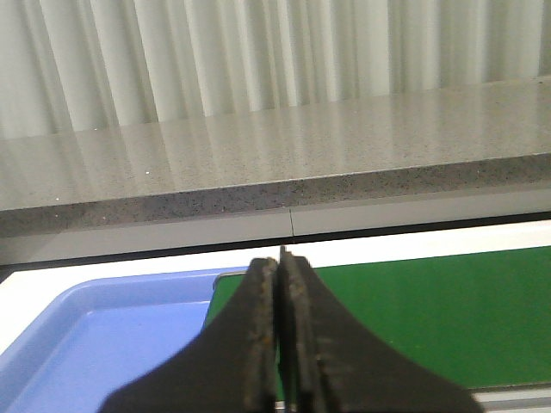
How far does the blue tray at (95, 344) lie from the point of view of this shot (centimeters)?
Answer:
43.6 centimeters
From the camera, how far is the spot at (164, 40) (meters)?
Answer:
1.039 meters
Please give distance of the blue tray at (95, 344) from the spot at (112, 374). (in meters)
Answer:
0.058 meters
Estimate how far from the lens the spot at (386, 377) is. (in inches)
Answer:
2.4 inches
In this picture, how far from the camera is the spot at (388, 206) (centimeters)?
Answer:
57.2 centimeters
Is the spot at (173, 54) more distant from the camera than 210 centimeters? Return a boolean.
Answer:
false
